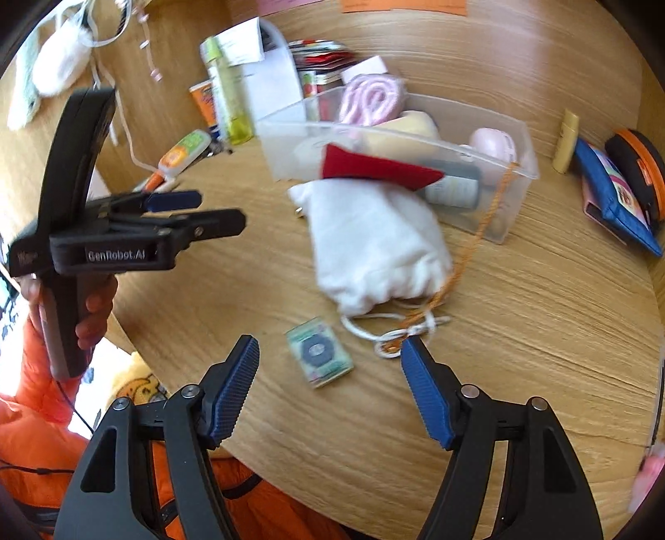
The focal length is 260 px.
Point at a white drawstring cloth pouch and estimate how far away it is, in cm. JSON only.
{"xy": [374, 245], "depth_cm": 14.0}
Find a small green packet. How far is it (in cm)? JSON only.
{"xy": [319, 352], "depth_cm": 13.5}
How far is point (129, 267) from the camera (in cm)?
10.0
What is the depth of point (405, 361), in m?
0.106
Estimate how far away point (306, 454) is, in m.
0.110
